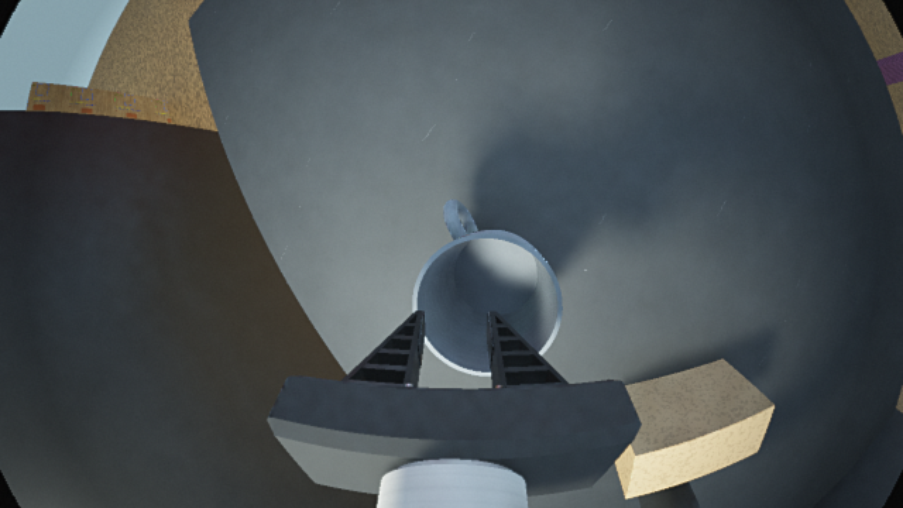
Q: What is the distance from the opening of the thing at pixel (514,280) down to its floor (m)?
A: 0.100 meters
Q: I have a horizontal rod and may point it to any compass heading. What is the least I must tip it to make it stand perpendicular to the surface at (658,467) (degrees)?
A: 90°
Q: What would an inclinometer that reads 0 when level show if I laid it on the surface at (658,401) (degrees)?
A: 90°
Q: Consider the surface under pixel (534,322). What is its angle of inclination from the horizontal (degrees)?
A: 87°
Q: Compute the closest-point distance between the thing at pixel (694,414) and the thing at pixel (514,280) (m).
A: 0.132 meters
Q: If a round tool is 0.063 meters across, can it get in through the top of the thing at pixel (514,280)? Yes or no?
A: yes
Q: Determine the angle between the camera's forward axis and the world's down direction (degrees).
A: 14°
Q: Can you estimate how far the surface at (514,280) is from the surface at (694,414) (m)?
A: 0.225 meters
